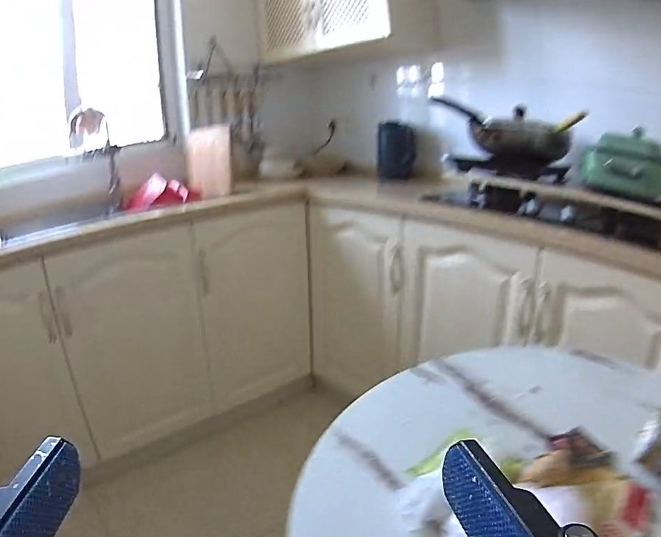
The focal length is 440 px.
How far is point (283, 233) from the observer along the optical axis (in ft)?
4.86

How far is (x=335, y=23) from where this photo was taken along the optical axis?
1.56 m

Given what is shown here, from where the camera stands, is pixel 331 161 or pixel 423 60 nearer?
pixel 423 60

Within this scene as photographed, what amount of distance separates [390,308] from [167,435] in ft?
2.79

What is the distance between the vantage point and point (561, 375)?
498mm

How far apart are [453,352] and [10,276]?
121.9 cm

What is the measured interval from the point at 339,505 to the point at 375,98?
1871 millimetres

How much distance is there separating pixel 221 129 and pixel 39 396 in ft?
3.49

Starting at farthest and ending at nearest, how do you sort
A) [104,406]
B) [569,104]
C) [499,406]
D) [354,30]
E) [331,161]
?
[331,161], [354,30], [569,104], [104,406], [499,406]

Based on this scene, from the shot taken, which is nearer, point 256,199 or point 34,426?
point 34,426

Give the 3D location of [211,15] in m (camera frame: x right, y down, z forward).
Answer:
(-0.495, -1.202, 1.746)

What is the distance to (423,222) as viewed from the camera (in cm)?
118.1

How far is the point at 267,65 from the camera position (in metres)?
1.97

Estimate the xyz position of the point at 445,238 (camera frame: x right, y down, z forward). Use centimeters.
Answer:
(31.0, -8.3, 114.3)

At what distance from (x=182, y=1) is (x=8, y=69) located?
2.686 feet

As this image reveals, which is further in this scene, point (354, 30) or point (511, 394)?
point (354, 30)

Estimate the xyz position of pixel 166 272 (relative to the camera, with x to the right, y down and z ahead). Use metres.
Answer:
(-0.474, 0.005, 1.207)

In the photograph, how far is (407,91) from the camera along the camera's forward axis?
1.77 metres

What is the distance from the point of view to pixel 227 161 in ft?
4.74

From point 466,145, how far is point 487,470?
170.2 cm

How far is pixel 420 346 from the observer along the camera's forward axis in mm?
1289

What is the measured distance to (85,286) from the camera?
1.04 metres

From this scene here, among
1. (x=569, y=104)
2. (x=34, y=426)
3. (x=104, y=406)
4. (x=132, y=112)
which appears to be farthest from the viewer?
(x=132, y=112)
